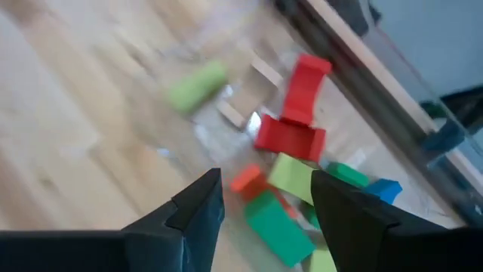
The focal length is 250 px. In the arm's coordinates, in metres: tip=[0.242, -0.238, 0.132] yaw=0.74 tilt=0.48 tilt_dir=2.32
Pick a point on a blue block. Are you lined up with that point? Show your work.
Blue block: pixel (385, 188)
Spot straight below the gripper: (259, 173)
Gap right in the picture: about 0.110 m
Gap up in the picture: about -0.013 m
Picture right, in the arm's axes = (cos(yaw), sin(yaw)) = (cos(0.74), sin(0.74)) = (0.738, 0.674)
Picture up, in the arm's axes = (-sin(yaw), cos(yaw)) = (-0.674, 0.738)
Move = gap right * picture right + gap up * picture up = 0.110 * (0.738, 0.674) + (-0.013) * (-0.674, 0.738) = (0.090, 0.065) m
Target = tip + move = (0.242, -0.238) + (0.090, 0.065) = (0.332, -0.173) m
Distance to move = sqrt(0.090^2 + 0.065^2) = 0.111 m
Lined up (within 0.02 m)? 0.111 >= 0.02, so no
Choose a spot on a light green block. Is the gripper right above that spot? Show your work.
Light green block: pixel (290, 174)
Spot straight below the gripper: (259, 173)
Gap right in the picture: about 0.027 m
Gap up in the picture: about -0.002 m
Picture right, in the arm's axes = (cos(yaw), sin(yaw)) = (cos(0.74), sin(0.74)) = (0.738, 0.674)
Picture up, in the arm's axes = (-sin(yaw), cos(yaw)) = (-0.674, 0.738)
Move = gap right * picture right + gap up * picture up = 0.027 * (0.738, 0.674) + (-0.002) * (-0.674, 0.738) = (0.021, 0.017) m
Target = tip + move = (0.242, -0.238) + (0.021, 0.017) = (0.263, -0.221) m
Distance to move = sqrt(0.021^2 + 0.017^2) = 0.027 m
Lined up (within 0.02 m)? 0.027 >= 0.02, so no
